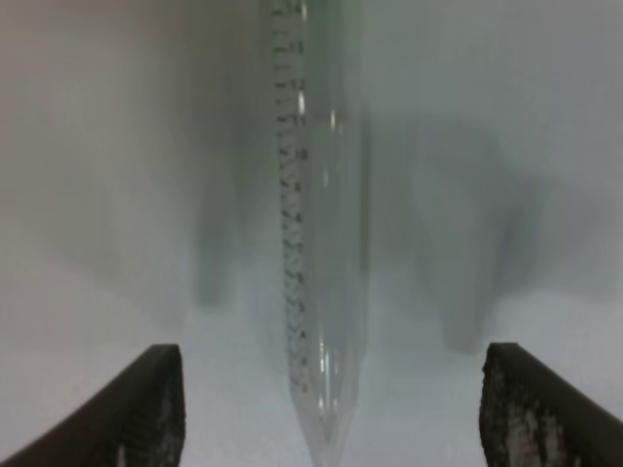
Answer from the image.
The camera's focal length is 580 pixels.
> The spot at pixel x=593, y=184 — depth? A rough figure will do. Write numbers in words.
Thirteen centimetres.
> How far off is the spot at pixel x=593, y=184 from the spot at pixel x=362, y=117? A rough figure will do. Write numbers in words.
Five centimetres.
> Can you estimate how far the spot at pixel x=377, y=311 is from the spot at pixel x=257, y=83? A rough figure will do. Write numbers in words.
Six centimetres.
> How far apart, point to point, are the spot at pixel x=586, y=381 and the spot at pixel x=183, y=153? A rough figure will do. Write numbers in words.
Eleven centimetres.
